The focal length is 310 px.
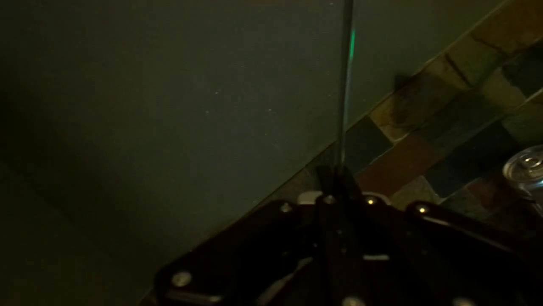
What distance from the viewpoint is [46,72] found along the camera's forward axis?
0.415 m

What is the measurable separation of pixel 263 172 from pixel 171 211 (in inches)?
6.01

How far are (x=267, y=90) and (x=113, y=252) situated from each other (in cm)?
35.1

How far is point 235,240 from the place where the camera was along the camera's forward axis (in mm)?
101

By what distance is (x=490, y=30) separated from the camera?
32.2 centimetres

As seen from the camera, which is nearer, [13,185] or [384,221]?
[384,221]

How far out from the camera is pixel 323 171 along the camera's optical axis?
0.161m

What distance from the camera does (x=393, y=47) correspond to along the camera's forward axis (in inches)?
13.43

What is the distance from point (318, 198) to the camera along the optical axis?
13.0cm

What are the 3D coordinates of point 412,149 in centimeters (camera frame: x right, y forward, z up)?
(16.3, 36.7, 0.6)

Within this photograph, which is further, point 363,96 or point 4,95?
point 4,95

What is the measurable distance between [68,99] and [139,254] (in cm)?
24.8

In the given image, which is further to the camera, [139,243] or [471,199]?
[139,243]

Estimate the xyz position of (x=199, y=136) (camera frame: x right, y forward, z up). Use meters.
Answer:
(-0.098, 0.412, 0.023)

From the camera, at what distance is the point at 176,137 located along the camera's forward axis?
41.7cm

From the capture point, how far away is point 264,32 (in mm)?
361

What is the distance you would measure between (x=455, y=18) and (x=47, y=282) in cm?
58.0

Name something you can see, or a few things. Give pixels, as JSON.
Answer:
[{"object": "handle", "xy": [347, 85]}]
